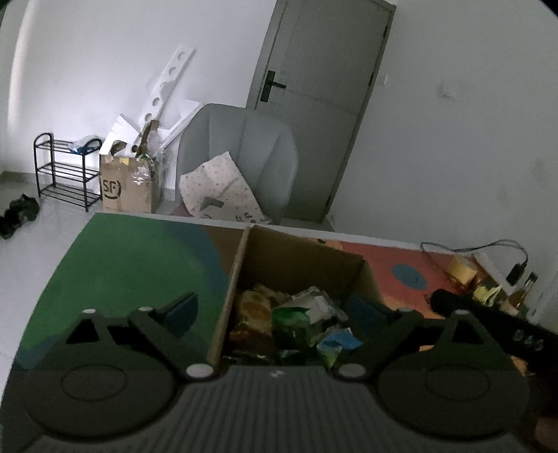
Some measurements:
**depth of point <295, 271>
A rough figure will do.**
About 33 cm.

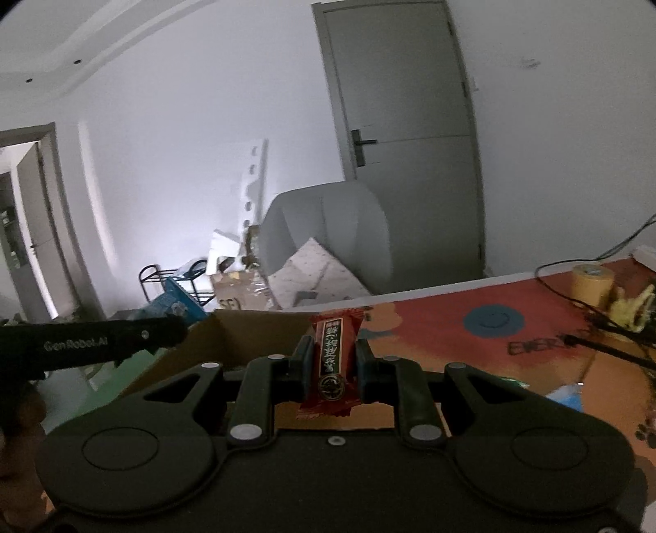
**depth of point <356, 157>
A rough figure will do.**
About 184 cm.

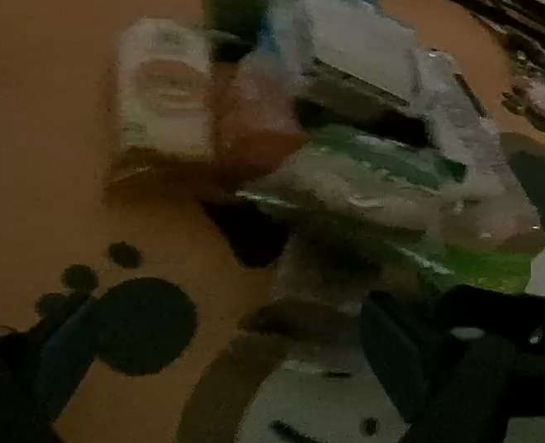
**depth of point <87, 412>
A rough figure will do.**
About 17 cm.

